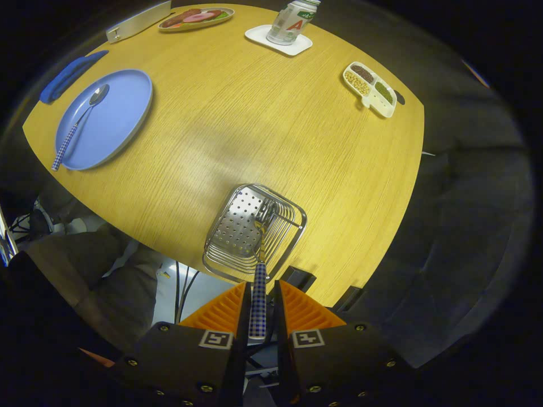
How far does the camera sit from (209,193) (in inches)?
9.71

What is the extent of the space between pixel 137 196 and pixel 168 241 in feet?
0.297

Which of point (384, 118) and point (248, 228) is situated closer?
point (248, 228)

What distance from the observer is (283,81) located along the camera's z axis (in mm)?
251

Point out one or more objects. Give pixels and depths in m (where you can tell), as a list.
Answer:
- spoon (68, 139)
- wire cutlery holder (254, 232)
- blue cloth (68, 76)
- round wooden table (261, 130): 0.253 m
- fork (258, 293)
- blue plate (116, 121)

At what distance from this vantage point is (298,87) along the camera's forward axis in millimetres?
258

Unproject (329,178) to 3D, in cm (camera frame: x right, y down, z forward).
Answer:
(9.3, -4.6, 28.7)

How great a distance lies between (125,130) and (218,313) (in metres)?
0.296

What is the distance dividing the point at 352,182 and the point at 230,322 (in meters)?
0.296

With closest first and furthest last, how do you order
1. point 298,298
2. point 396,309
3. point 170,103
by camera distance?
point 298,298 → point 170,103 → point 396,309

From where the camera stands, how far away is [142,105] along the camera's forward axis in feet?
0.620

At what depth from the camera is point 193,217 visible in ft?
0.802

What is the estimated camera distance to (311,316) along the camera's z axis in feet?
0.272

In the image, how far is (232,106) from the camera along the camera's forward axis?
9.39 inches

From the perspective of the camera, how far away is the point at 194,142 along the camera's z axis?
0.765ft

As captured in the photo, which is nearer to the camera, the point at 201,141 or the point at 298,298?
the point at 298,298

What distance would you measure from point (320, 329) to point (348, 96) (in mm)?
398

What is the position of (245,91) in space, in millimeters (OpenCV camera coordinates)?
(-38, -203, 240)
